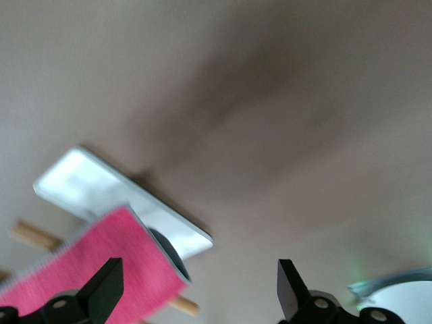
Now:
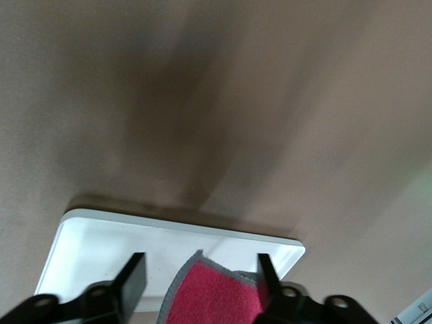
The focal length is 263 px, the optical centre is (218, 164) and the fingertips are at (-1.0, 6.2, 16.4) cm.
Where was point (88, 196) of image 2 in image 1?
[90, 143]
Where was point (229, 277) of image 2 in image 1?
[143, 229]
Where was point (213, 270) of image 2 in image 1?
[134, 219]
